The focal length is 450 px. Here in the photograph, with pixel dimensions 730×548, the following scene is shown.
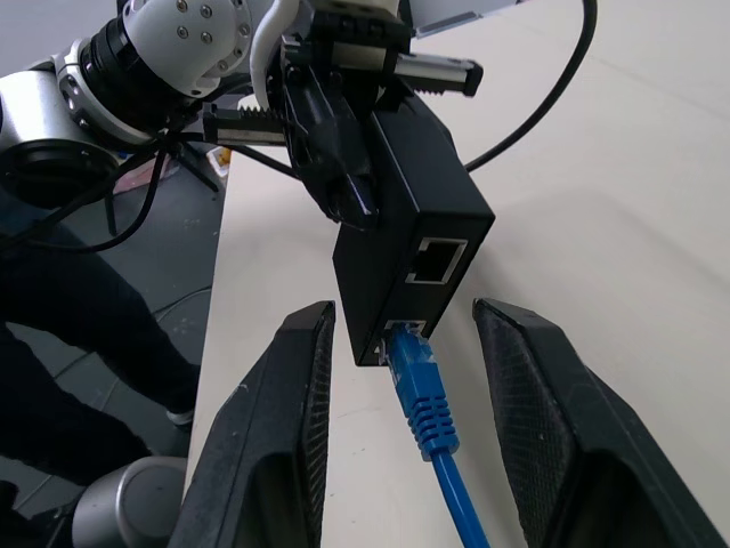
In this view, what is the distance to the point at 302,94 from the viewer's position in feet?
0.438

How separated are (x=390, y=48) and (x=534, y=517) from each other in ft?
0.436

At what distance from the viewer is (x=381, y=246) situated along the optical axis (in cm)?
11.6

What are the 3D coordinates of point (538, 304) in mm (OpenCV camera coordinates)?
(94, 16, 234)

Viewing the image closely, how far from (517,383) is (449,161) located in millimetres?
60

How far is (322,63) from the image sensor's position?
0.140 meters

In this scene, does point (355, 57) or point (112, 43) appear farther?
point (112, 43)

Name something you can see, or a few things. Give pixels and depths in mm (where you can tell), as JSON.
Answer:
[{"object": "blue Ethernet cable", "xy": [420, 395]}, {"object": "box", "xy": [413, 234], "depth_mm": 101}]

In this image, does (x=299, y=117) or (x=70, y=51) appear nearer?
(x=299, y=117)

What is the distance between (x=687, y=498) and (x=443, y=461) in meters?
0.052

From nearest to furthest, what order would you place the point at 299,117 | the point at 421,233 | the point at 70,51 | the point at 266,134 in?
the point at 421,233 → the point at 299,117 → the point at 266,134 → the point at 70,51

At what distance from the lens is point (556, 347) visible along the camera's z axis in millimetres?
72

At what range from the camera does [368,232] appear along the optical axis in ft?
0.399

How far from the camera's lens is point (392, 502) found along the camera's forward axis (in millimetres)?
179

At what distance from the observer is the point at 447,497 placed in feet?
0.310

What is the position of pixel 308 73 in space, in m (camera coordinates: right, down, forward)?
(-0.015, -0.061, 0.137)

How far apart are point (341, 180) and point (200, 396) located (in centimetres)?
18.5

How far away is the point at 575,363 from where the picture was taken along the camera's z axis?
69mm
